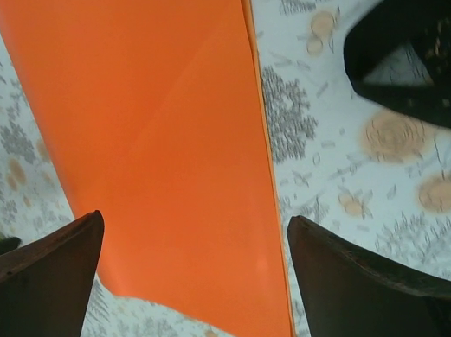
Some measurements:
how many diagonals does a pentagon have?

a pentagon has five diagonals.

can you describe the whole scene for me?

a flat orange piece of material lies on a pale, patterned surface, running from the top of the view down to the bottom. two dark gripper fingers reach in from the lower left and lower right. there's also a black looped object in the upper right corner.

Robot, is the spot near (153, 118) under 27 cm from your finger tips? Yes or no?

Yes

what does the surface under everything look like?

it's a pale surface with a printed pattern of grey and tan plant-like shapes.

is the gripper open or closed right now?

it's open

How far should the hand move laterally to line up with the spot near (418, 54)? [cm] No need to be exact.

10 cm to the right

